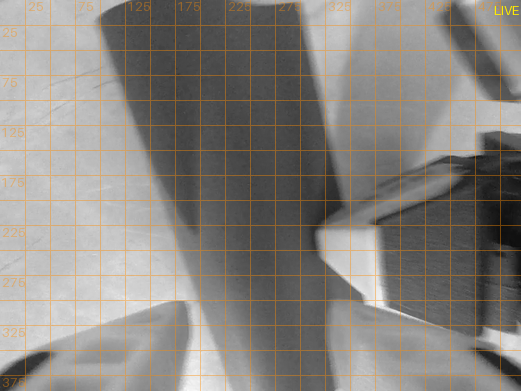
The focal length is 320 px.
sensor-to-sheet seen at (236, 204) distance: 12.7cm
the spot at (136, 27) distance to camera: 10.5cm
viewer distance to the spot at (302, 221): 14.6cm
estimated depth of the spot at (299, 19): 13.4cm
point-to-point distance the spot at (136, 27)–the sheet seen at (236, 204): 7.0cm
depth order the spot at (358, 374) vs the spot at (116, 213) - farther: The spot at (116, 213)
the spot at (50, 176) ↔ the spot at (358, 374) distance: 10.8cm
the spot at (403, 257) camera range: 11.6cm
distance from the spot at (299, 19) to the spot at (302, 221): 8.7cm
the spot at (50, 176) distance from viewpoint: 10.5cm
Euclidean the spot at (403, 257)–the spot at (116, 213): 10.5cm
